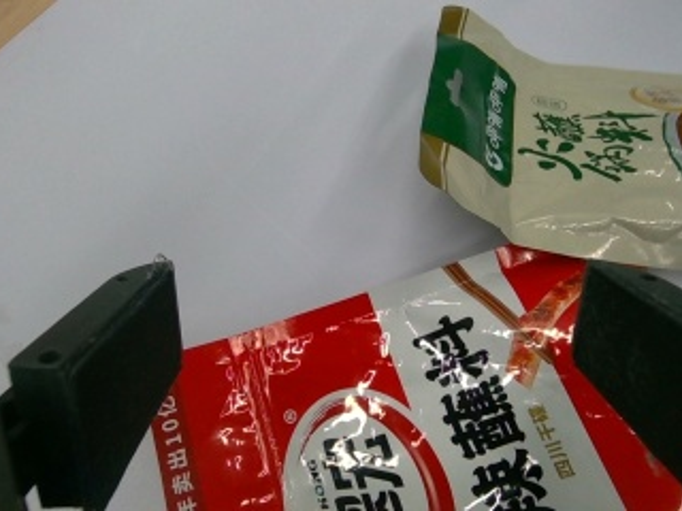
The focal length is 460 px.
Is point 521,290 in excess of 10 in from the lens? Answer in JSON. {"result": false}
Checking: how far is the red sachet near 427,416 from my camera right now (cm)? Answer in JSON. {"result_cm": 18.7}
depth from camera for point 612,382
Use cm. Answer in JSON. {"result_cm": 8.8}
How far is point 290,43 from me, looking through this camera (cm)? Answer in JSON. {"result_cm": 27.8}
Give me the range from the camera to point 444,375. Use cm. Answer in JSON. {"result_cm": 19.2}
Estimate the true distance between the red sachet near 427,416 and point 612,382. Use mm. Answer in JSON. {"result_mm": 108}
